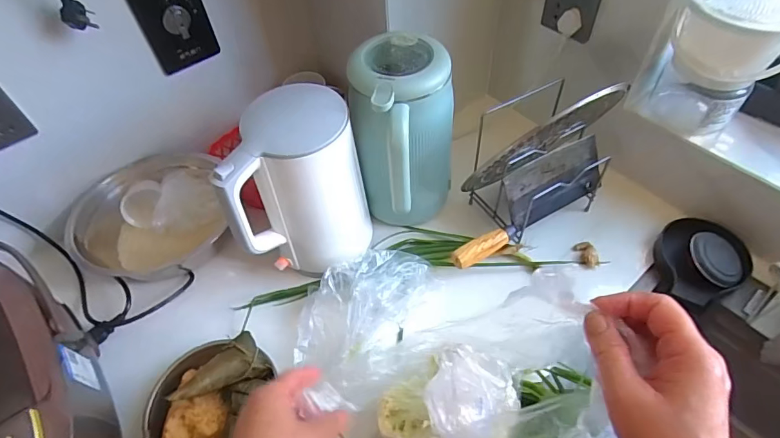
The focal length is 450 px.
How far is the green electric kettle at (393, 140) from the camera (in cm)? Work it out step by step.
Edges: (397, 31), (405, 225)
Actual size ≈ 27.8 cm
Apparent size = √((405 - 397)² + (225 - 31)²) = 194 px
Distance from the camera = focal length × actual size / apparent size = 450 × 27.8 / 194 = 64.5 cm
